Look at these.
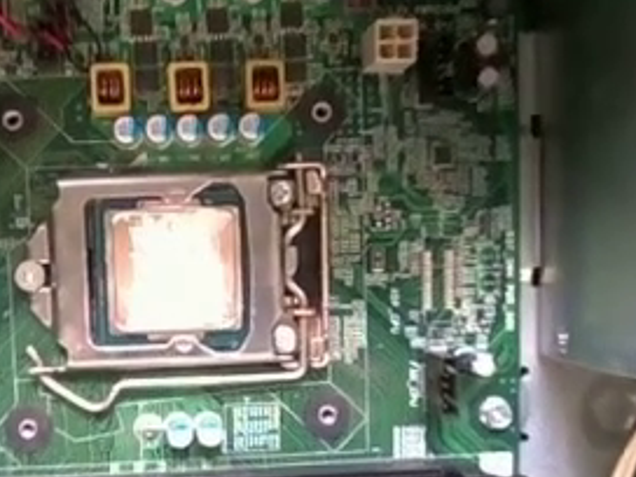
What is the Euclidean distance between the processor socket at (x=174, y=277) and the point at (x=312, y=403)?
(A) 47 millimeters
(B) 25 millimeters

A

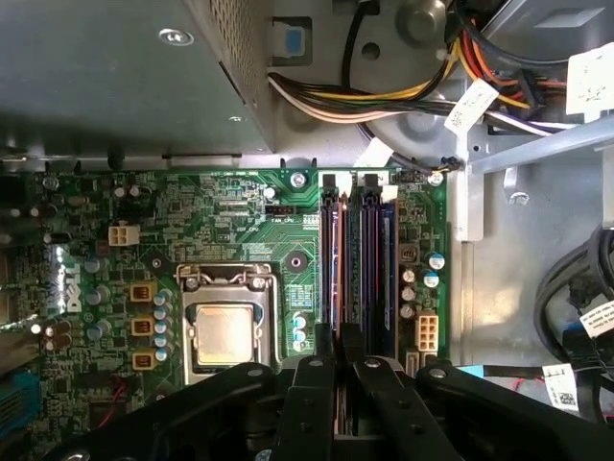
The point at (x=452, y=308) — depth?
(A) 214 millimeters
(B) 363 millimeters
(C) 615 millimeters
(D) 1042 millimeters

A

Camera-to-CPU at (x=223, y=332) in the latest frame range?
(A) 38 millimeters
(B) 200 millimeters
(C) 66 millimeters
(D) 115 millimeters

B

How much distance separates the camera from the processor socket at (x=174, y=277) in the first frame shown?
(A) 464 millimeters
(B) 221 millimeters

B

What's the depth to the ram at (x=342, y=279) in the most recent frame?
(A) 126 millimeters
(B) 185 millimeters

B

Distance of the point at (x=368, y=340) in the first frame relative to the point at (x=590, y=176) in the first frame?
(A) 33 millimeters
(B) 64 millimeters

B

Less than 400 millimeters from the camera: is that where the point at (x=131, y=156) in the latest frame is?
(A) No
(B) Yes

B

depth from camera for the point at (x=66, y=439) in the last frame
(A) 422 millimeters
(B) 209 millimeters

B

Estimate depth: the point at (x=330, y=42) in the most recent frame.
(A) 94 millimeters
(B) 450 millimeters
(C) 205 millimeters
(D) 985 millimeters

C

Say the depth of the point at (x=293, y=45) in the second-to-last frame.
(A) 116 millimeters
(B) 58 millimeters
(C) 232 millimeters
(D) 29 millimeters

C

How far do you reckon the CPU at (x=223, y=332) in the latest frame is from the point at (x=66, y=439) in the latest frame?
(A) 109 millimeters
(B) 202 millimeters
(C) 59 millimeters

A

